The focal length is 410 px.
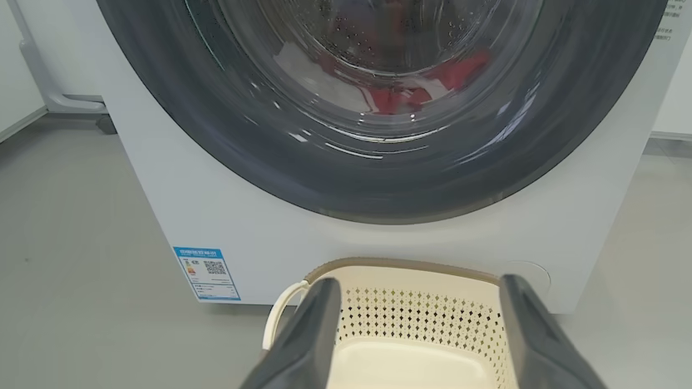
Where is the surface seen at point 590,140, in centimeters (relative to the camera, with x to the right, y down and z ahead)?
(25.3, -5.8, 39.5)

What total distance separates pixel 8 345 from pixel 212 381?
12.40 inches

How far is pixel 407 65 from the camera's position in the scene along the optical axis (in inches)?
17.28

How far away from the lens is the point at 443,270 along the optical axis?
0.498 metres

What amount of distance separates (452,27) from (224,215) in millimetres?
337

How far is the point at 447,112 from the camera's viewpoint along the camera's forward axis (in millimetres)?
407

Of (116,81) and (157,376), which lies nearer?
(116,81)

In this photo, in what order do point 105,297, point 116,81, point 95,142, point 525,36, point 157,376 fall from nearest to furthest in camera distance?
point 525,36, point 116,81, point 157,376, point 105,297, point 95,142

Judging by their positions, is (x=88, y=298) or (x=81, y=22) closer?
(x=81, y=22)

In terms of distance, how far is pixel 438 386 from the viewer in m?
0.499

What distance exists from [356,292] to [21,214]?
2.465 ft

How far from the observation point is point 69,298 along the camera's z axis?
2.264ft

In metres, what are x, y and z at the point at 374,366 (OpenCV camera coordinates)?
(0.038, 0.234, 0.530)

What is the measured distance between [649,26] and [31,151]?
4.245 feet

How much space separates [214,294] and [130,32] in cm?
35.9

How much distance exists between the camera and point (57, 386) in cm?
55.4

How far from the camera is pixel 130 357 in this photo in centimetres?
58.4

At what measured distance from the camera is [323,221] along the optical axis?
1.662 feet

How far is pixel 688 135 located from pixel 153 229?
4.206ft

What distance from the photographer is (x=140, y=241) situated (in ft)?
2.639

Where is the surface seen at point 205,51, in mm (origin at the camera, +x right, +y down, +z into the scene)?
(-126, -128, 411)

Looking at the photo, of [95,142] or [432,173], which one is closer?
[432,173]

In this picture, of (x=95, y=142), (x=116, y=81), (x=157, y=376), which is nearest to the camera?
(x=116, y=81)
